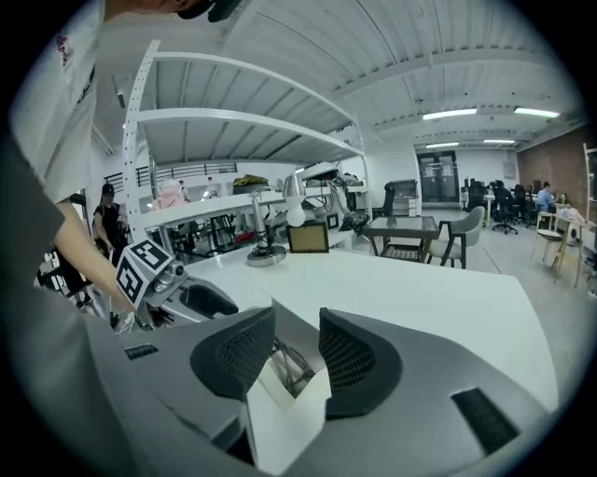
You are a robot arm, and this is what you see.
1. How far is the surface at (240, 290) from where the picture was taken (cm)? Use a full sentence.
The surface at (240, 290) sits 33.4 cm from the camera.
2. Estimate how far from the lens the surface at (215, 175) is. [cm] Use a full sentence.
The z-distance from the camera to the surface at (215, 175) is 538.3 cm.
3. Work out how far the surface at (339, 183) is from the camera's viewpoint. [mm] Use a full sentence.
From the viewpoint of this photo, the surface at (339, 183) is 1086 mm away.
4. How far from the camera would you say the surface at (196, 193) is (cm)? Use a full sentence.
The range from the camera to the surface at (196, 193) is 492.7 cm.
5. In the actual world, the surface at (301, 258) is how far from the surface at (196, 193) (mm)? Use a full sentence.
The distance separating the surface at (301, 258) and the surface at (196, 193) is roughly 6463 mm.
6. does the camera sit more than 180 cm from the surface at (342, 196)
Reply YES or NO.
NO
